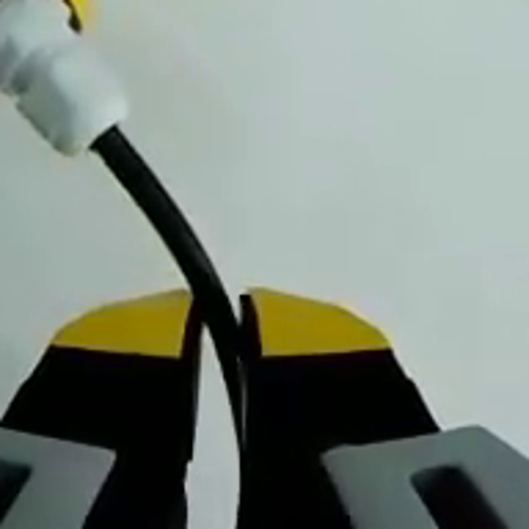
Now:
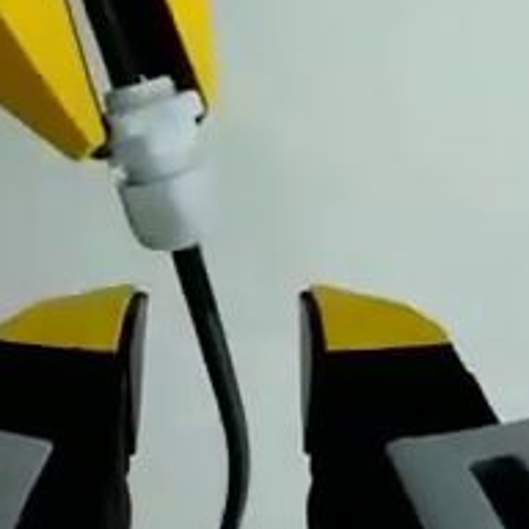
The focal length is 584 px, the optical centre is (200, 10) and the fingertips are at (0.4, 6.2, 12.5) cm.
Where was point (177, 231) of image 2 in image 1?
[70, 116]
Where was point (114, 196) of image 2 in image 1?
[19, 117]
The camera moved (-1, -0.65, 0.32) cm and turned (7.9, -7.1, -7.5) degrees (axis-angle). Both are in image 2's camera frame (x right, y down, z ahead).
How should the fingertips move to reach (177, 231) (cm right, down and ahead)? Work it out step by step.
In image 1: (70, 116)
Lens distortion: noticeable, but triangulation still works here
Without the rotation = (70, 116) rotated by (-7.9, 7.1, 7.5) degrees = (123, 185)
Parallax in x = 123 - 177 = -54 px
Pixels from centre = 123 - 200 = -77 px
Depth = (focal length * move right - pixels from centre * move ahead) / parallax = (584 * (-1) - (-77) * 0.32) / (-54) = (-584 - (-24.64)) / (-54) = -559.36 / (-54) = 10.4 cm
Right of the camera ≈ -0.4 cm
Down from the camera ≈ 4.1 cm
From the fingertips = (right, down, depth) - fingertips = (-0.4, 4.1, 10.4) - (0.4, 6.2, 12.5) = (-0.8, -2.1, -2.1) cm
Would closing now pinch that exact spot? no
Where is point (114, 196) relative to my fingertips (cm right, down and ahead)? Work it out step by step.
In image 1: (19, 117)
Lens distortion: too large to triangulate
Depth by eye ≈ 33.1 cm
Right of the camera ≈ -5.1 cm
Down from the camera ≈ 11.1 cm
From the fingertips = (right, down, depth) - fingertips = (-5.1, 11.1, 33.1) - (0.4, 6.2, 12.5) = (-5.5, 4.9, 20.6) cm
Would closing now pinch that exact spot? no
